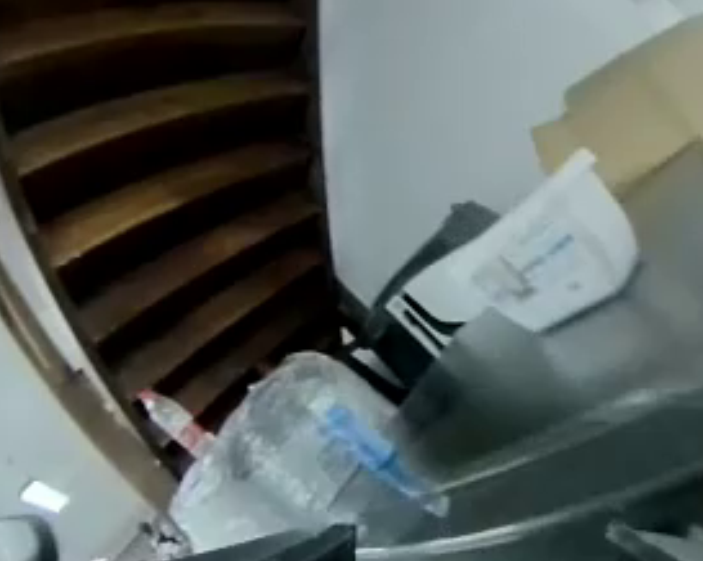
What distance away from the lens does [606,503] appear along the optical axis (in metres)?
0.106

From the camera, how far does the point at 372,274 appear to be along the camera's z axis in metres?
2.003

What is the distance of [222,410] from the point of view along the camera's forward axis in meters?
1.756

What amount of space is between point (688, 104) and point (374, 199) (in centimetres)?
134.5

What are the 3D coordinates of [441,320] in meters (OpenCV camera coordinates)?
(0.287, 0.126, 1.225)

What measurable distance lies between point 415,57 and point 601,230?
1438 mm

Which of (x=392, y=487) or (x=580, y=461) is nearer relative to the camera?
(x=580, y=461)

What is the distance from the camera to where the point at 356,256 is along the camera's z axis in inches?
78.77

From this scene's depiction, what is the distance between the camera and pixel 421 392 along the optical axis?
0.610 meters

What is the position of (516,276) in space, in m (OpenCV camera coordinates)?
(0.134, -0.006, 0.300)

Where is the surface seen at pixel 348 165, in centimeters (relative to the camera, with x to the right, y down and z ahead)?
(-2.2, -51.3, 177.3)

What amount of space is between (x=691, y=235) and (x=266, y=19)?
1615 mm

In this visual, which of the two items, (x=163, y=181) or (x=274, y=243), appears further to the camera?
(x=274, y=243)

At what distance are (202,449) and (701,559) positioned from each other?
107.5 cm

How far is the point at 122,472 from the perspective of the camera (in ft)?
4.534

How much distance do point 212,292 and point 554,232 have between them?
1659 millimetres

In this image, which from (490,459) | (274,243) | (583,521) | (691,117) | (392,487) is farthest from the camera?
(274,243)

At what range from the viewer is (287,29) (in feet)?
4.832

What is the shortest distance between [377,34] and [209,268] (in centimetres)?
109.3

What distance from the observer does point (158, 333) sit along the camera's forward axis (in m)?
1.537

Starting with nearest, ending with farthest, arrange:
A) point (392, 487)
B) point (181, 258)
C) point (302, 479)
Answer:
point (392, 487) → point (302, 479) → point (181, 258)

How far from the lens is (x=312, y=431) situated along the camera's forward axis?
84.5cm

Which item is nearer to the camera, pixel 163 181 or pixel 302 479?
pixel 302 479
